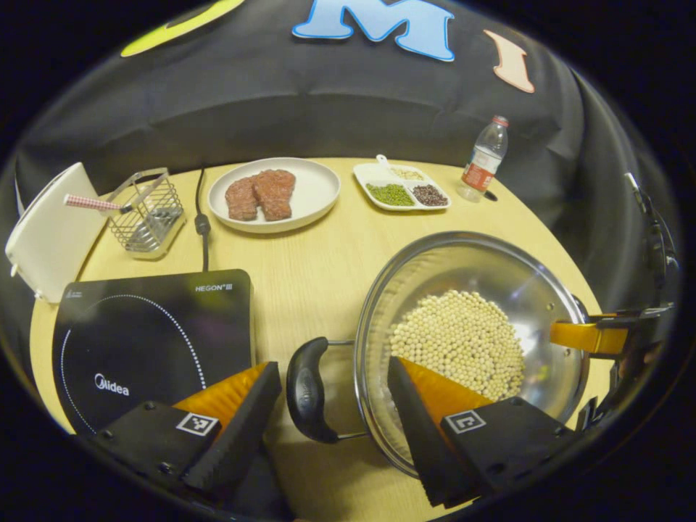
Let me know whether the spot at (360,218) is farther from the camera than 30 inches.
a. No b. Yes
a
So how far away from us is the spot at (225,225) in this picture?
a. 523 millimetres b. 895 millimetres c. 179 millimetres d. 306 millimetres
d
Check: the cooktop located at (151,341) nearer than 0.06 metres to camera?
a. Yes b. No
b
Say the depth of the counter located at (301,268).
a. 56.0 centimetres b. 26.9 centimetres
b
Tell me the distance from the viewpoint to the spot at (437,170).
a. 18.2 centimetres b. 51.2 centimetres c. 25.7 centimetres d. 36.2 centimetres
b
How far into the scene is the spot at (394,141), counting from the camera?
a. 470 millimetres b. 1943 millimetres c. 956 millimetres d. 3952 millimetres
a
